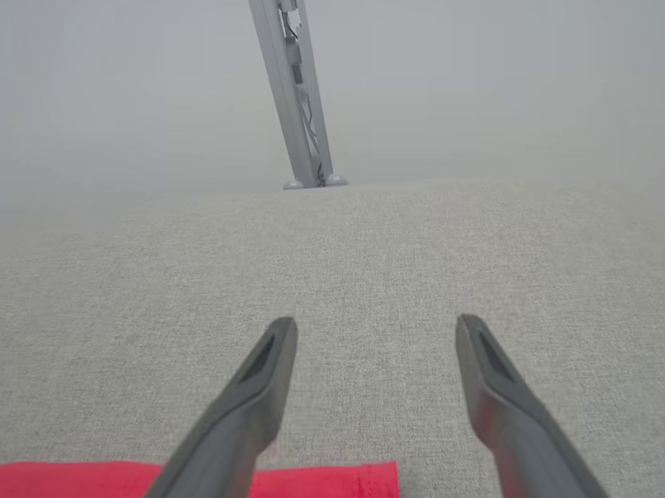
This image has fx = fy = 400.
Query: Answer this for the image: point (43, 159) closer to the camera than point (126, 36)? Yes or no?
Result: no
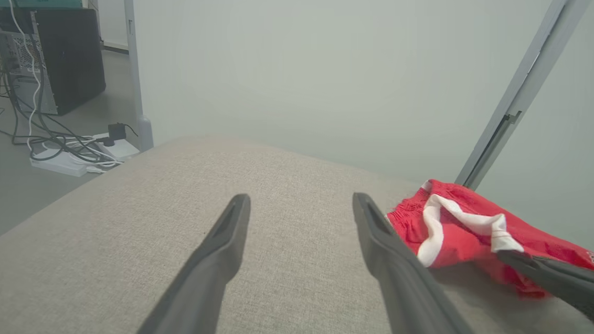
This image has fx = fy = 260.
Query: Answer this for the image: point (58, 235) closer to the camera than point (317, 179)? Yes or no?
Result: yes
